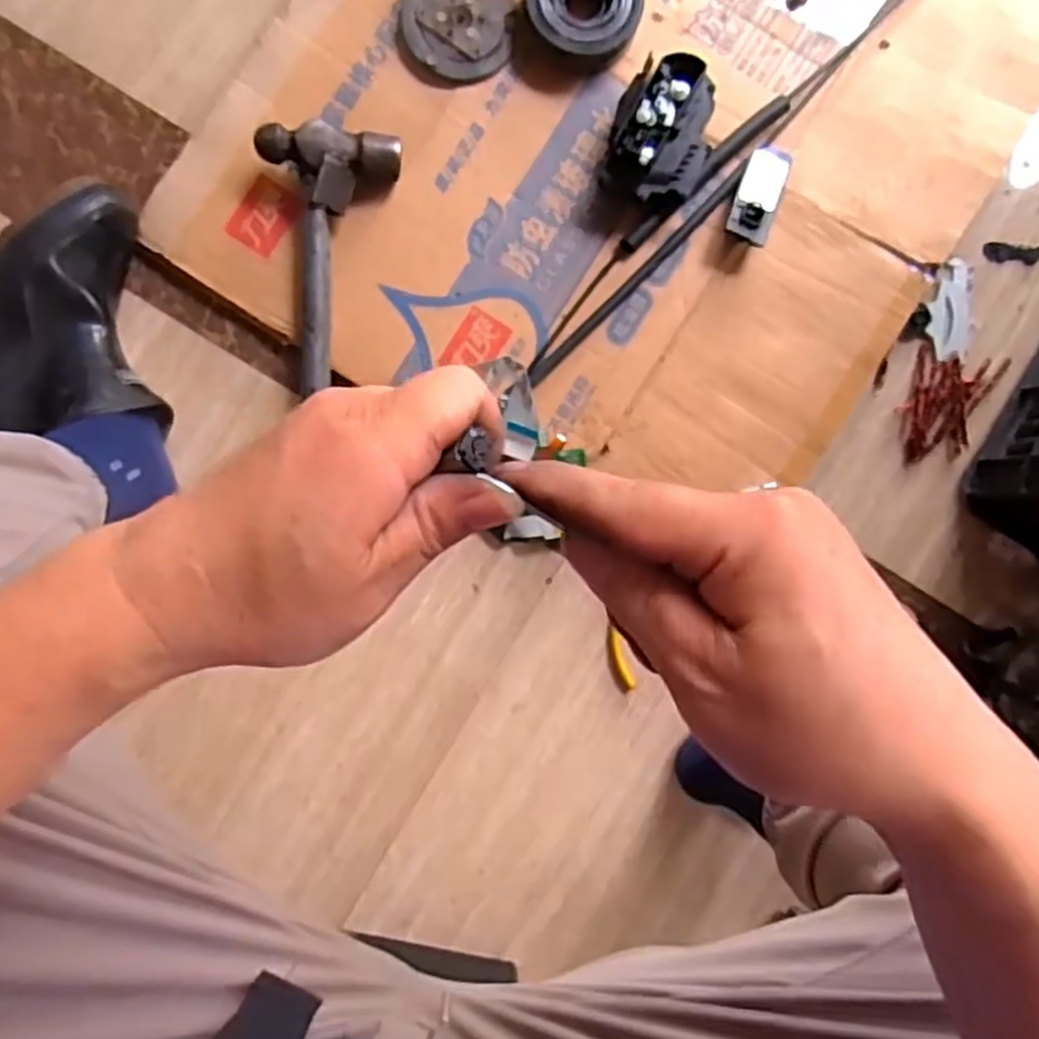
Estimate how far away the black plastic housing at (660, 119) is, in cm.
69.8
